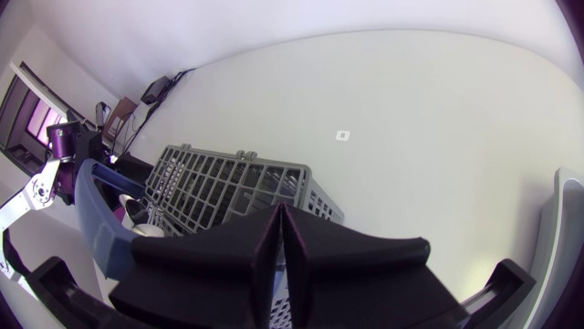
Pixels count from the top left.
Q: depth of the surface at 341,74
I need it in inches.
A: 12.7 inches
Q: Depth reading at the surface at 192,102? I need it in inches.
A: 22.7 inches
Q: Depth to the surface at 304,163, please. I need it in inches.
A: 10.9 inches
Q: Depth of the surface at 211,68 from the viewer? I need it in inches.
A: 25.8 inches
